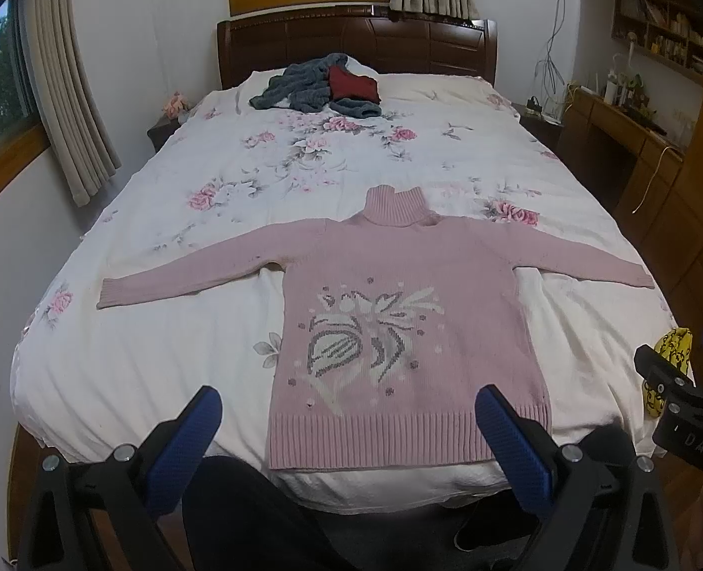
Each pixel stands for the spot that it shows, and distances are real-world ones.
* **point 360,508–point 431,439 distance:** 5.8 inches.
* **point 522,110 observed depth:** 64.2 inches.
* **camera range to point 434,455:** 14.5 inches.
* **closer to viewer point 155,209 vs point 273,163:** Point 155,209.
* **sensor-to-point 360,508 distance:** 14.3 inches.
* **farther object (point 431,439 | point 370,316):** Point 370,316.
